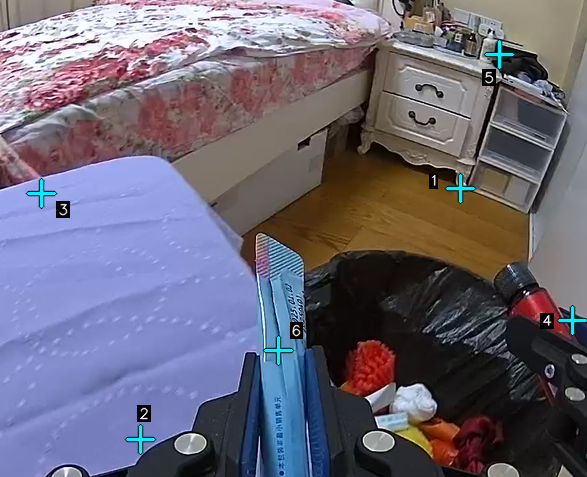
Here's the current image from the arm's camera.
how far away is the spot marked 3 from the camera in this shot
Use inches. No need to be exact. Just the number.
12
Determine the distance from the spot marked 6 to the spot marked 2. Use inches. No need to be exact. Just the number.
4
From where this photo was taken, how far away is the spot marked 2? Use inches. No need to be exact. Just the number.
6
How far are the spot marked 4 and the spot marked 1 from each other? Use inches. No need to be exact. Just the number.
68
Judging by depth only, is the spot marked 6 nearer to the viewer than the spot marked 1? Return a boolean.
true
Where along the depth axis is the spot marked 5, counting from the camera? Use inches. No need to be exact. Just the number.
59
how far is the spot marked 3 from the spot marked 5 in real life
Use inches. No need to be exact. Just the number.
72
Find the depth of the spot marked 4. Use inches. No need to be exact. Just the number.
6
